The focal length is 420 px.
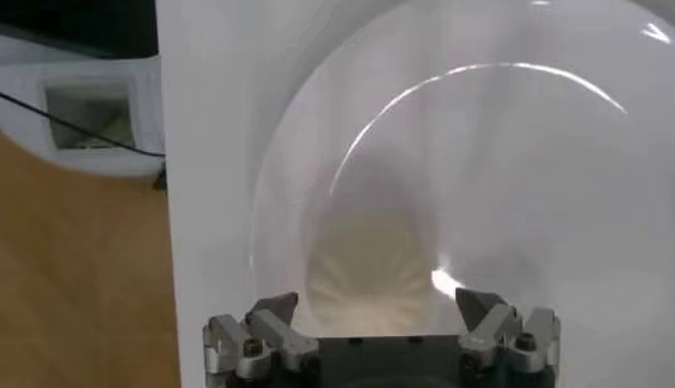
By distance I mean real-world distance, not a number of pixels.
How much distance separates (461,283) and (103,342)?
118.2cm

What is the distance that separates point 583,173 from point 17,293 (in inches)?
55.13

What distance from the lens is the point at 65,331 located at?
1164 mm

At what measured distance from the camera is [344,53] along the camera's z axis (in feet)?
0.846

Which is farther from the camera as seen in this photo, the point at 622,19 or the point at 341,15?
the point at 341,15

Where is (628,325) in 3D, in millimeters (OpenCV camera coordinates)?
(192, 86, 258)

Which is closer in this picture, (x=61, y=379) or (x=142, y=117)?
(x=142, y=117)

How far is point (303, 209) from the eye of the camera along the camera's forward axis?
0.276 m

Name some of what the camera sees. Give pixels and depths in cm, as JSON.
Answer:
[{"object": "bun", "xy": [367, 266], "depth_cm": 25.7}]

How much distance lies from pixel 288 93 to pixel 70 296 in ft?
3.790

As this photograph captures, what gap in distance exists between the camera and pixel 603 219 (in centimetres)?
25.9

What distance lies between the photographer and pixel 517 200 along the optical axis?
0.877 feet

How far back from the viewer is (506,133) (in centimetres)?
26.6

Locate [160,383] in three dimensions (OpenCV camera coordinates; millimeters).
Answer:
(-475, 511, 1134)

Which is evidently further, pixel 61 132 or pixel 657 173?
pixel 61 132

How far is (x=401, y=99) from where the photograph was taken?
10.63 inches

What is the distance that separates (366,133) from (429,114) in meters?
0.043

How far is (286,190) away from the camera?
0.271 meters
